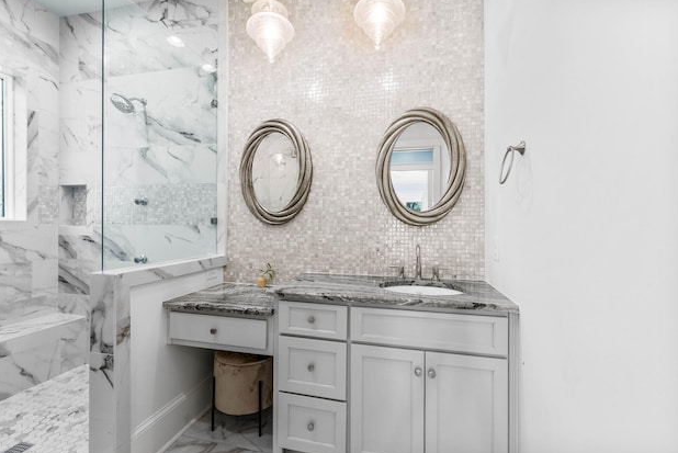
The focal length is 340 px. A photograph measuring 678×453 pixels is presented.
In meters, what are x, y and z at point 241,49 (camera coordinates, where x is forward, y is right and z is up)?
(2.43, -0.70, 1.27)

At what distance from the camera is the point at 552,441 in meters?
1.02

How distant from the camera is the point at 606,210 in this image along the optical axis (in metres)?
0.72

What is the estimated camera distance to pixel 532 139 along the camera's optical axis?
1214 millimetres

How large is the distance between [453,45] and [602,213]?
1706 millimetres

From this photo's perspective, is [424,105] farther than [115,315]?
Yes

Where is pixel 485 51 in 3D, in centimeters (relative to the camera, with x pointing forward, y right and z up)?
(197, 85, 102)

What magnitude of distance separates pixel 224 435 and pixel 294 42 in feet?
8.28

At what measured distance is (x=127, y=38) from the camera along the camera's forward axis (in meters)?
1.85

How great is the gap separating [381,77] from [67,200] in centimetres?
278

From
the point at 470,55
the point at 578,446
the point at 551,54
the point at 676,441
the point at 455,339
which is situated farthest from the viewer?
the point at 470,55

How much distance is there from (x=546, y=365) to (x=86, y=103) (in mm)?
3633

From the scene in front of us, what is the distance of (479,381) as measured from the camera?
1.44 m

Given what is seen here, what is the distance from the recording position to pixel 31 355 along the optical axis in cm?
238

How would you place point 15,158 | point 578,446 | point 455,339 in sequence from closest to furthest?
1. point 578,446
2. point 455,339
3. point 15,158

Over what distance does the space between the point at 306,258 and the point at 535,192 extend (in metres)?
1.48

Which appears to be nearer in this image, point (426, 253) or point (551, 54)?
point (551, 54)

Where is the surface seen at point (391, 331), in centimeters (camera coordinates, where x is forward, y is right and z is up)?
(154, 24, -48)

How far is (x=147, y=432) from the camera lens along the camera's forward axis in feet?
5.62

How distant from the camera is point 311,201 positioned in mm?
2289

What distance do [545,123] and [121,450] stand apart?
222 centimetres

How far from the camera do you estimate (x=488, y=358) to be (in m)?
1.44

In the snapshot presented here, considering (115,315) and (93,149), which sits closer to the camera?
(115,315)
